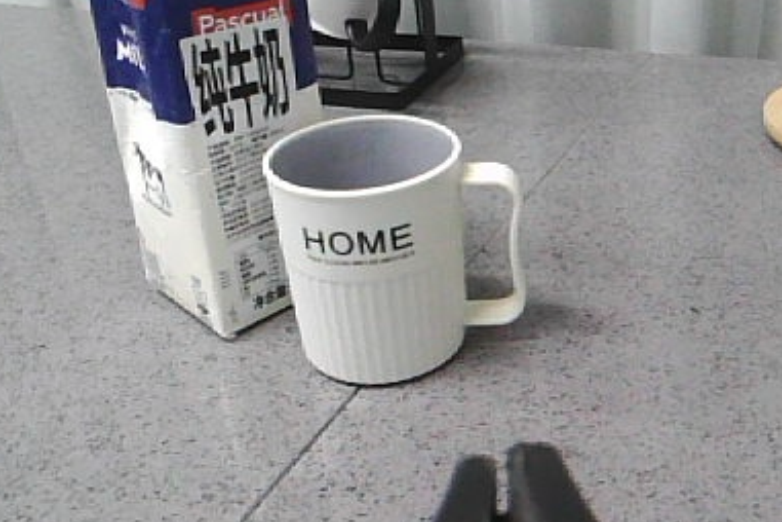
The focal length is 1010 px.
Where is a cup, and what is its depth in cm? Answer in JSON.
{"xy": [395, 237], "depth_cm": 40.3}
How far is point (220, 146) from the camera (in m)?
0.434
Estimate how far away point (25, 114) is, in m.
0.757
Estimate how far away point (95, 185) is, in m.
0.638
